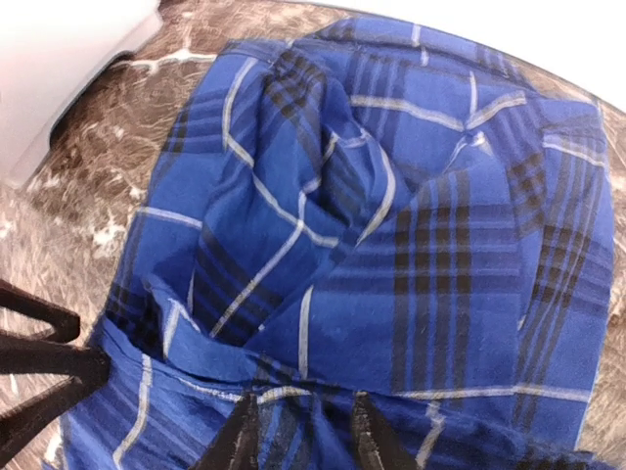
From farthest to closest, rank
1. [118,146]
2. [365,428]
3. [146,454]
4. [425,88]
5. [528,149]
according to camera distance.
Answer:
[118,146] → [425,88] → [528,149] → [146,454] → [365,428]

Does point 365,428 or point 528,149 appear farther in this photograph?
point 528,149

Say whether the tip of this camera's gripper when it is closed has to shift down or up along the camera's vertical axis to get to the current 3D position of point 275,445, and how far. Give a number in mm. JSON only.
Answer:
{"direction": "down", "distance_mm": 20}

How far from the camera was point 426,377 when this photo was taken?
0.124 metres

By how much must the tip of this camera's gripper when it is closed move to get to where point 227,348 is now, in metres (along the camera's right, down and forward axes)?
(-0.029, -0.010, 0.024)

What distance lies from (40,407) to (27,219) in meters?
0.184

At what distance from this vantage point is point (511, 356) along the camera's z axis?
0.121m

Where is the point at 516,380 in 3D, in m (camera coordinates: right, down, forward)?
(0.098, 0.067, 0.123)

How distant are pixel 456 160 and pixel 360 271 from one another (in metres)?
0.071

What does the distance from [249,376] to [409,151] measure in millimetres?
132

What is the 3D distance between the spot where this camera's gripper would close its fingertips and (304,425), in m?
0.019

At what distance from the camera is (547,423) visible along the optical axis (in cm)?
11.5

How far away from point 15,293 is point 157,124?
149 millimetres

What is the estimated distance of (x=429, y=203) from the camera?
13.0cm

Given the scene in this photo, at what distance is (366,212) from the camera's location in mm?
145

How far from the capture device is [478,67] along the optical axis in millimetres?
177

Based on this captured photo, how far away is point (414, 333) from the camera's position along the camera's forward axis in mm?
128

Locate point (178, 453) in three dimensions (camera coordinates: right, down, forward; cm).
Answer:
(-4.8, 8.3, 10.3)

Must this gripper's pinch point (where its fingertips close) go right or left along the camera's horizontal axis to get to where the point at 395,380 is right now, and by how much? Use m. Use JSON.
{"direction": "right", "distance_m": 0.037}

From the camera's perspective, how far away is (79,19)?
18.1 cm

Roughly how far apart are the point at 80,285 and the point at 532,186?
0.264m

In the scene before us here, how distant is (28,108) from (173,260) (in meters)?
0.189

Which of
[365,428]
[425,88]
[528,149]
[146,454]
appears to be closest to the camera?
[365,428]

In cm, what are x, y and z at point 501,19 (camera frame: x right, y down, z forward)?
(16.3, -17.8, 20.3)

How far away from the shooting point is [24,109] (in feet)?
0.600

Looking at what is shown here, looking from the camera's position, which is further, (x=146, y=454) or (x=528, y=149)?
(x=528, y=149)

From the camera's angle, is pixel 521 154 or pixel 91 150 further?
pixel 91 150
